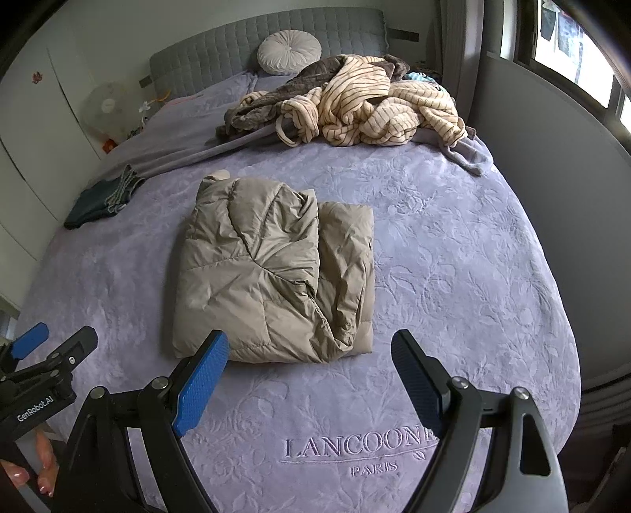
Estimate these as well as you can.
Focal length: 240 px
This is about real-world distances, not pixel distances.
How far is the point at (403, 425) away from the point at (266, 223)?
33.0 centimetres.

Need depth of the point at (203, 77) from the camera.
115.7 centimetres.

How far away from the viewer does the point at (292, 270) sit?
29.6 centimetres.

